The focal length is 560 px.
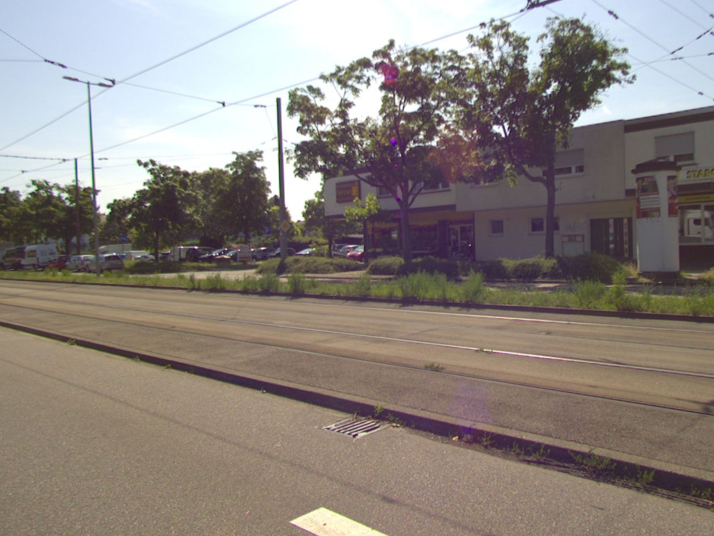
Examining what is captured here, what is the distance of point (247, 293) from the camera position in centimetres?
1866

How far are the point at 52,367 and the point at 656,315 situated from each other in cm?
972

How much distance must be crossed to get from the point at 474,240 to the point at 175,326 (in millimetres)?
25740

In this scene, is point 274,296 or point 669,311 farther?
point 274,296

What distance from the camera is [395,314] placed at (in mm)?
12244

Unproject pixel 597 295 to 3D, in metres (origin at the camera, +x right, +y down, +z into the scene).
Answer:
(5.08, 0.57, 11.52)

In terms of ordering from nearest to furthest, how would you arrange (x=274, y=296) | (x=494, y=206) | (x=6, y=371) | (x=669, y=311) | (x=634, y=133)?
1. (x=6, y=371)
2. (x=669, y=311)
3. (x=274, y=296)
4. (x=634, y=133)
5. (x=494, y=206)

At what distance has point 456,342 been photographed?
8.53m

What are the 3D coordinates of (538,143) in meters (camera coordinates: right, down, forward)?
(7.23, -4.80, 21.77)

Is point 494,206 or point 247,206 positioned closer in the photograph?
point 494,206

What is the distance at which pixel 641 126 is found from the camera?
84.3 ft

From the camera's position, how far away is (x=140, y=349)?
9.17 meters

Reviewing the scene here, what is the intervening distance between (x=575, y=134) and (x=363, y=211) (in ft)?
44.1

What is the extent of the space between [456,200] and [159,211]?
25.3 metres

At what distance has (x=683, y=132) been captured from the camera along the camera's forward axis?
24.4 meters

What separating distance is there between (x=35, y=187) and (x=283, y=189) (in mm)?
40749

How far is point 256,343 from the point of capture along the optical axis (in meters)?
9.21

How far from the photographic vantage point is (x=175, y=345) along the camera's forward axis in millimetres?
9399

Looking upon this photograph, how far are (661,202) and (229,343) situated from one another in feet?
53.7

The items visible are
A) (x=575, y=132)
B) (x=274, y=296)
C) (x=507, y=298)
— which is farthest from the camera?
(x=575, y=132)

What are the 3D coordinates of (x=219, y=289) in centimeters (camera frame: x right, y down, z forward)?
(-472, 72, 1992)

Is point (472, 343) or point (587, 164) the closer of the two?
point (472, 343)

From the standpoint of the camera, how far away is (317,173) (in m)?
29.9
